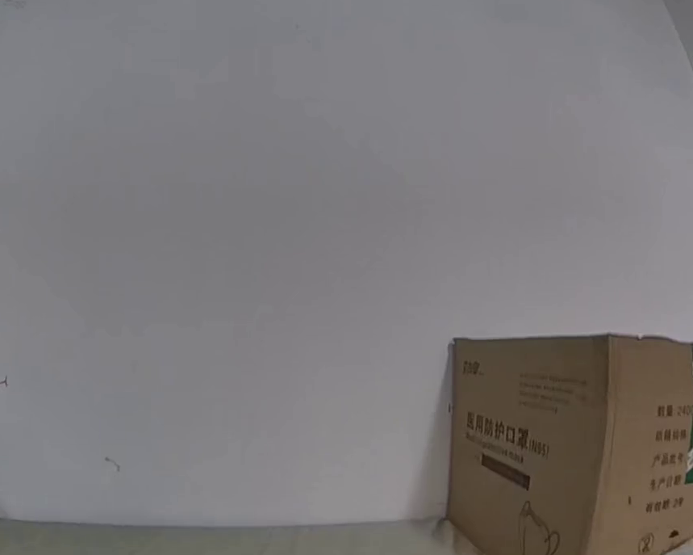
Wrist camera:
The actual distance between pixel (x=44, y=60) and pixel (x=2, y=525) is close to 55 in.
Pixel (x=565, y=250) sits 53 in from the camera.
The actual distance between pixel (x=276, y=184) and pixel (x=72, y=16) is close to 36 in.
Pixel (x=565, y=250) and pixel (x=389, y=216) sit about 22 in from each other.
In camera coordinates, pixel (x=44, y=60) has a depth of 45 in.
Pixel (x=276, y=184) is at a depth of 48 in.
